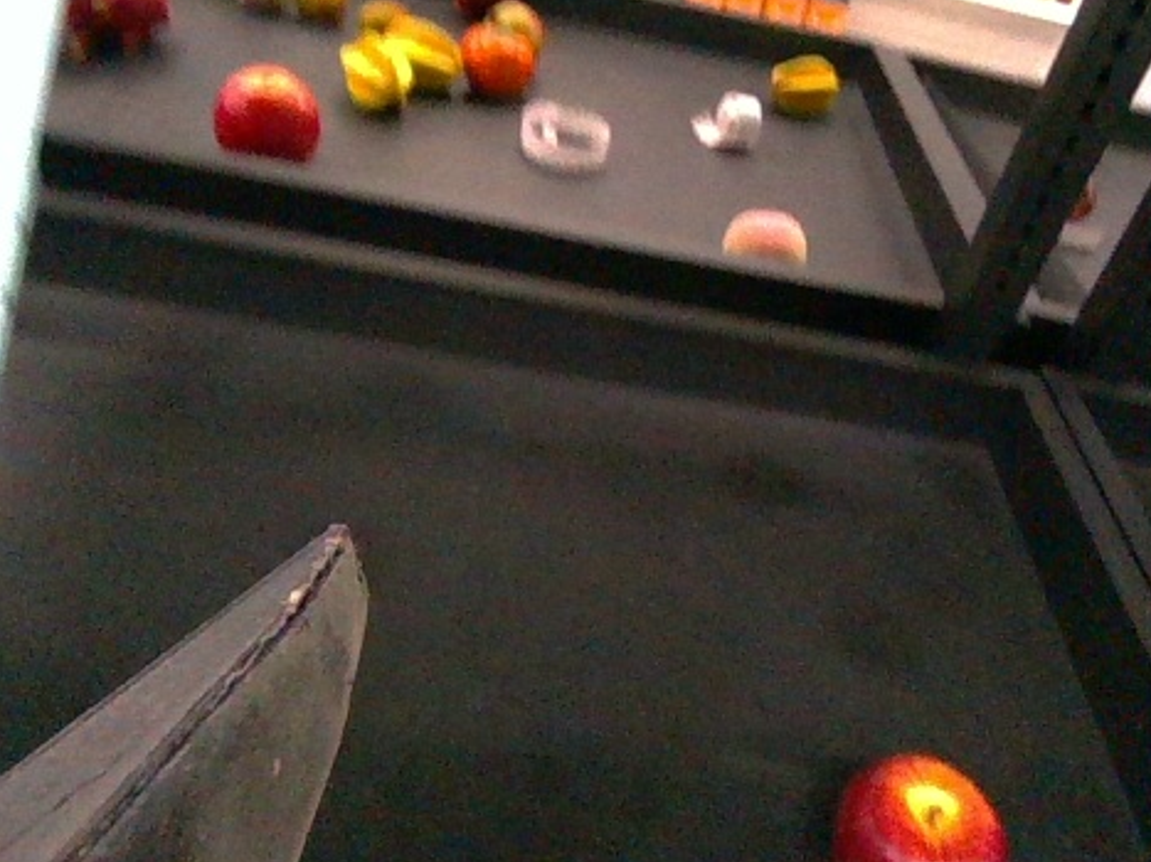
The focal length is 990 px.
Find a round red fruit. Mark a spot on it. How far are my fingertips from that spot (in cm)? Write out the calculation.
Where the fingertips would meet: pixel (746, 552), depth ≈ 10.0 cm
Round red fruit: pixel (920, 828), depth ≈ 46.8 cm
Ahead = object depth - fingertip depth = 46.8 - 10.0 = 36.8 cm
Right of the fingertips ≈ 11.3 cm
Down from the fingertips ≈ 21.6 cm
Distance = √(ahead² + right² + down²) = √(36.8² + 11.3² + 21.6²) = 44.1 cm
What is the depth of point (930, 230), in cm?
109.1
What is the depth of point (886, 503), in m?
0.73
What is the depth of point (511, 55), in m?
1.17
